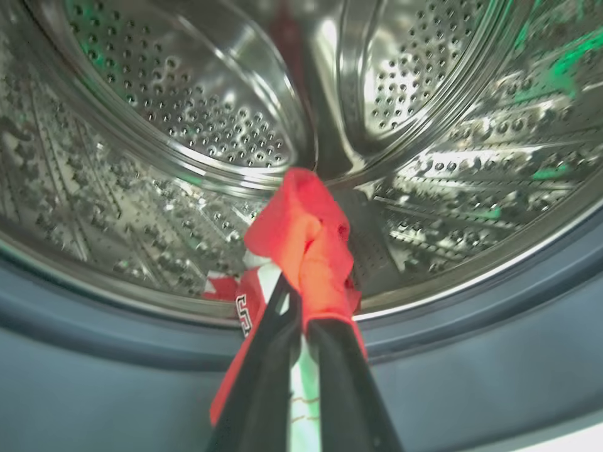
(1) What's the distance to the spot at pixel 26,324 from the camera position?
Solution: 172 mm.
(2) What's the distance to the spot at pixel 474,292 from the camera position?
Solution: 205 mm.
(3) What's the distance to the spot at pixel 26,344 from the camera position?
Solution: 165 mm.
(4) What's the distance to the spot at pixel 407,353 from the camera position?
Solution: 190 mm.
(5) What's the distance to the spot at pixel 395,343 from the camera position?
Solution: 197 mm.
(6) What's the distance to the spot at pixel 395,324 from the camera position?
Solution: 207 mm.
